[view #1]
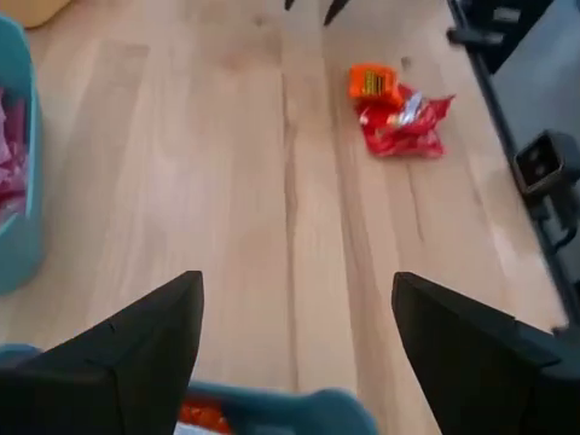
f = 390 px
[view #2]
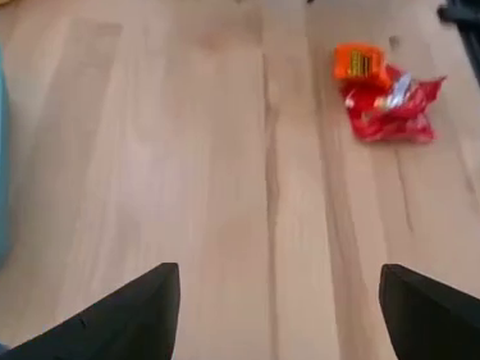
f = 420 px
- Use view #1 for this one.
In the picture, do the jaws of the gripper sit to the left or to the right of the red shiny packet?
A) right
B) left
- B) left
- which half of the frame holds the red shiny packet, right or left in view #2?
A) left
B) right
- B) right
